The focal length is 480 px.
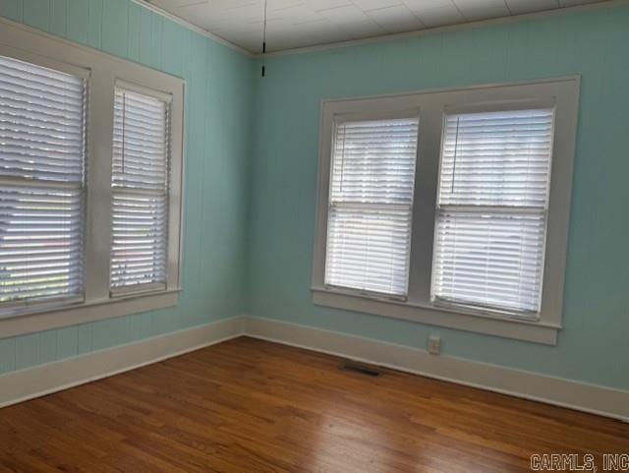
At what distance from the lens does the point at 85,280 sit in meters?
3.26

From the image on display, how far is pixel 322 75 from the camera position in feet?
13.9

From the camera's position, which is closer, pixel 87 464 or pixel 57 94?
pixel 87 464

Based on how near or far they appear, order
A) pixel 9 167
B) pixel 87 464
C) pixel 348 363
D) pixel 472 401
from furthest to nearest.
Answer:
pixel 348 363 > pixel 472 401 > pixel 9 167 > pixel 87 464

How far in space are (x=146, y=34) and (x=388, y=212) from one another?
2298 millimetres

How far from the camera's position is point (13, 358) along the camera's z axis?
2.89 m

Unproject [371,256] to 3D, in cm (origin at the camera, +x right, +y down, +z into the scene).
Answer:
(48, 17, 402)

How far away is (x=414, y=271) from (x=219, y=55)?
253 centimetres

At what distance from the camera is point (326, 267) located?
4.24 meters

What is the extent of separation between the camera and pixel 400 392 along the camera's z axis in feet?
11.1

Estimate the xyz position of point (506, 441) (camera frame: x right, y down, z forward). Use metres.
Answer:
(1.10, 1.17, 2.72)

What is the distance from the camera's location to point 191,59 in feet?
12.9

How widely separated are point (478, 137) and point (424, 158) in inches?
16.8

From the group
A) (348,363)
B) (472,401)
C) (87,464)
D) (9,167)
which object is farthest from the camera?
(348,363)

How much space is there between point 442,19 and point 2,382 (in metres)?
3.80

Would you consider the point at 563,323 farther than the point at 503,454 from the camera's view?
Yes

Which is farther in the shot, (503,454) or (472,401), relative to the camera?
(472,401)

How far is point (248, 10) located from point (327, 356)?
9.37ft

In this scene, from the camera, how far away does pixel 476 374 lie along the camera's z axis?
3584 mm

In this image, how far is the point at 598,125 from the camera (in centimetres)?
315

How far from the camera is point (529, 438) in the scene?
2.77 metres

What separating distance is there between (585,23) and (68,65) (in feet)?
11.1

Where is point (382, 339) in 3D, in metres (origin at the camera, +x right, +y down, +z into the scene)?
(0.57, 0.86, 3.98)
